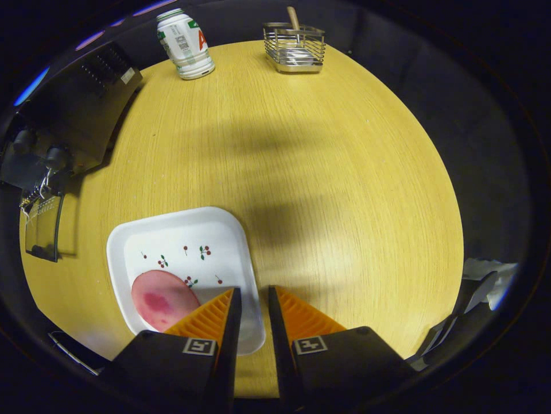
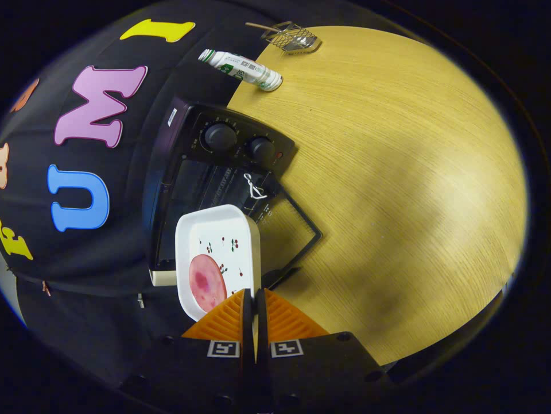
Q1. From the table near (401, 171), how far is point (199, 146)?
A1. around 25.0 cm

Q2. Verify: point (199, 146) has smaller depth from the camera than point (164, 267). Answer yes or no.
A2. yes

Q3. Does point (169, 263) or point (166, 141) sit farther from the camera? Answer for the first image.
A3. point (166, 141)

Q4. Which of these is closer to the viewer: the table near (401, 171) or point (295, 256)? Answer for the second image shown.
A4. the table near (401, 171)

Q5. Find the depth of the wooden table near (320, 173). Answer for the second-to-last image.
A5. around 18.1 cm

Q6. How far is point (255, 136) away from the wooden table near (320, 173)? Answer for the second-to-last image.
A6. around 8.2 cm

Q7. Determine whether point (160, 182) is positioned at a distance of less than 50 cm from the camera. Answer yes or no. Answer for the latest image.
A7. yes

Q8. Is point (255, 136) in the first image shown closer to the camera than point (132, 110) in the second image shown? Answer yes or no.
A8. yes

